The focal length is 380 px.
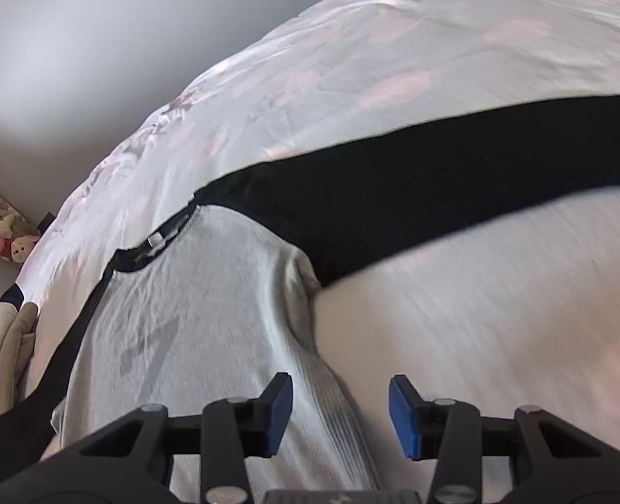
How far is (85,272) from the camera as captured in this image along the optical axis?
0.547 meters

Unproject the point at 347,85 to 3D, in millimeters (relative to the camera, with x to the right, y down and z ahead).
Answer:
(38, -188, 412)

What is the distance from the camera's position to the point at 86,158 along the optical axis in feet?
5.729

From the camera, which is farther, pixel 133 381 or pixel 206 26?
pixel 206 26

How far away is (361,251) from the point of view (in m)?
0.250

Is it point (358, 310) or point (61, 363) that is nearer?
point (358, 310)

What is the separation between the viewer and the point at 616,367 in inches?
4.98

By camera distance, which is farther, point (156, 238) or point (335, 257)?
point (156, 238)

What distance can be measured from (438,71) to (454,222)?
196mm

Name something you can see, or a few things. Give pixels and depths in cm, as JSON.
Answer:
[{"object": "shirt", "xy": [193, 315], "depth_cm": 31.4}, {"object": "bedspread", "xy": [558, 331], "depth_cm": 15.3}]

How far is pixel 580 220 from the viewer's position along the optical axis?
0.579 ft

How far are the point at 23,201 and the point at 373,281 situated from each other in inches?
90.57

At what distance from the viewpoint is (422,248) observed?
22.6 cm

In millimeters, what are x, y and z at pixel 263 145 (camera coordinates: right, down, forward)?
(-53, -121, 430)

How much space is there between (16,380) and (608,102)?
806mm

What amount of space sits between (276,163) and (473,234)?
217mm

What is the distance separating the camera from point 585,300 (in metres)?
0.153

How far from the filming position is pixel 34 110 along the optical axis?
1.503 meters
